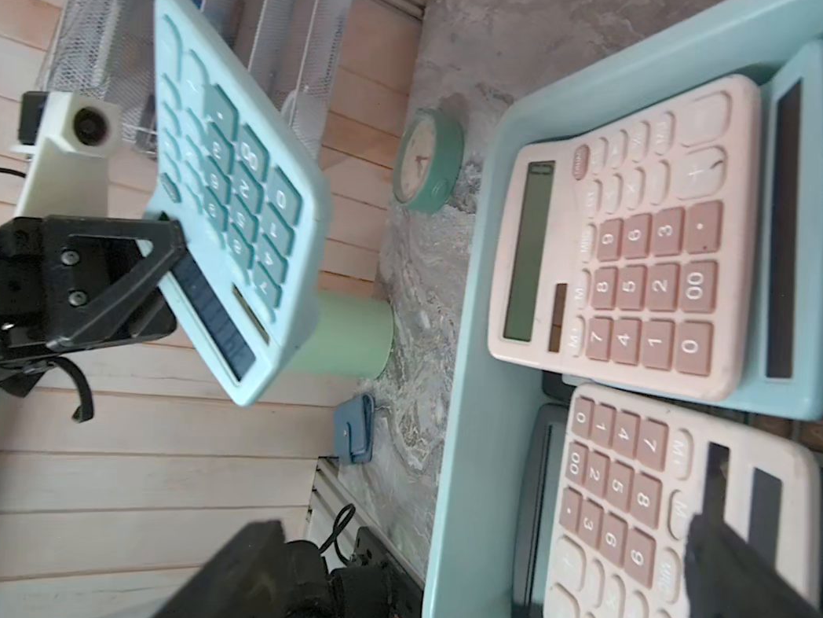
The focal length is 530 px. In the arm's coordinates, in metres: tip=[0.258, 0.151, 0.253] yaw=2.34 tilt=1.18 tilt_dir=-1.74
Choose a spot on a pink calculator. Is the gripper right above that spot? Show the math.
Pink calculator: pixel (631, 206)
Going straight down, the gripper lands at: (817, 520)
Error right in the image ≈ -0.055 m
Error up in the image ≈ 0.119 m
Image right, in the arm's axes = (cos(yaw), sin(yaw)) = (cos(2.34), sin(2.34)) = (-0.696, 0.718)
Image up, in the arm's axes = (-sin(yaw), cos(yaw)) = (-0.718, -0.696)
Move = error right × image right + error up × image up = -0.055 × (-0.696, 0.718) + 0.119 × (-0.718, -0.696) = (-0.047, -0.122) m
Target = tip + move = (0.258, 0.151) + (-0.047, -0.122) = (0.211, 0.029) m
Length of the move = √((-0.047)² + (-0.122)²) = 0.131 m
Lined up (within 0.02 m)? 0.131 ≥ 0.02, so no
